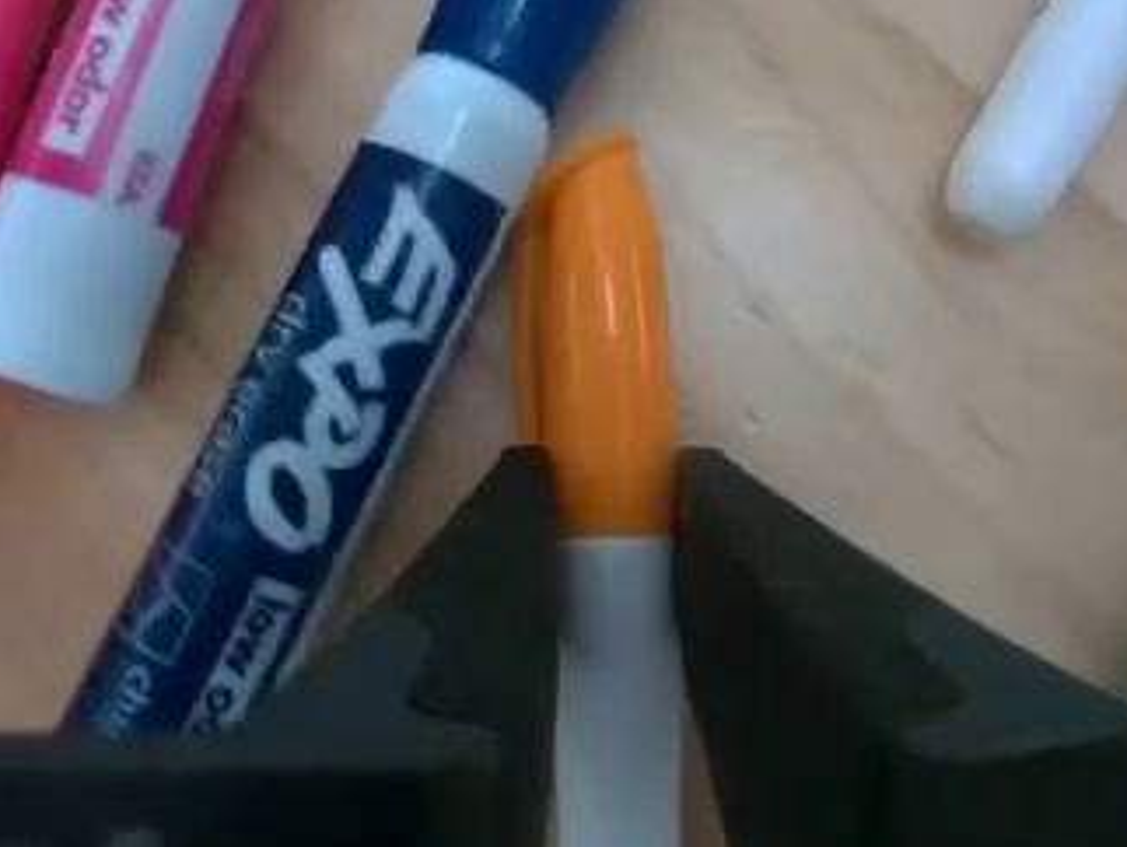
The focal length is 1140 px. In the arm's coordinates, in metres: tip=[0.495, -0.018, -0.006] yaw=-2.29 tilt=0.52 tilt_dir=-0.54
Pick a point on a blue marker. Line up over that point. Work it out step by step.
Blue marker: pixel (271, 516)
Where the gripper would land: (615, 484)
Gap right in the picture ~ -0.030 m
Gap up in the picture ~ -0.002 m
Picture right, in the arm's axes = (cos(yaw), sin(yaw)) = (cos(-2.29), sin(-2.29)) = (-0.659, -0.752)
Picture up, in the arm's axes = (-sin(yaw), cos(yaw)) = (0.752, -0.659)
Move = gap right * picture right + gap up * picture up = -0.030 * (-0.659, -0.752) + (-0.002) * (0.752, -0.659) = (0.018, 0.024) m
Target = tip + move = (0.495, -0.018) + (0.018, 0.024) = (0.513, 0.006) m
Distance to move = sqrt(0.018**2 + 0.024**2) = 0.030 m
Lined up already (within 0.02 m)? 0.030 >= 0.02, so no
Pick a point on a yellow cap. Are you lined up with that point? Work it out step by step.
Yellow cap: pixel (596, 407)
Where the gripper would land: (615, 484)
Gap right in the picture ~ -0.002 m
Gap up in the picture ~ 0.008 m
Picture right, in the arm's axes = (cos(yaw), sin(yaw)) = (cos(-2.29), sin(-2.29)) = (-0.659, -0.752)
Picture up, in the arm's axes = (-sin(yaw), cos(yaw)) = (0.752, -0.659)
Move = gap right * picture right + gap up * picture up = -0.002 * (-0.659, -0.752) + 0.008 * (0.752, -0.659) = (0.007, -0.004) m
Target = tip + move = (0.495, -0.018) + (0.007, -0.004) = (0.502, -0.022) m
Distance to move = sqrt(0.007**2 + (-0.004)**2) = 0.008 m
Lined up (within 0.02 m)? 0.008 < 0.02, so yes
